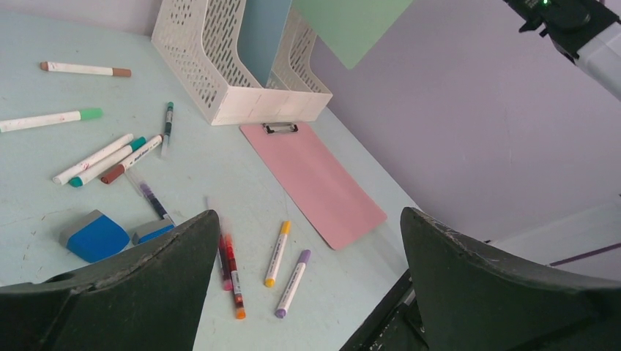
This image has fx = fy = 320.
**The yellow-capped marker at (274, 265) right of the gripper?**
no

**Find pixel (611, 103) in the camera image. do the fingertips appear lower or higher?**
lower

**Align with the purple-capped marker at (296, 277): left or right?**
left

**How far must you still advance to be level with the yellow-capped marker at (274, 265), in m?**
0.104 meters

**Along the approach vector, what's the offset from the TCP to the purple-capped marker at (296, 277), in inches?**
3.6 inches

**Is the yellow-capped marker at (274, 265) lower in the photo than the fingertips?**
yes

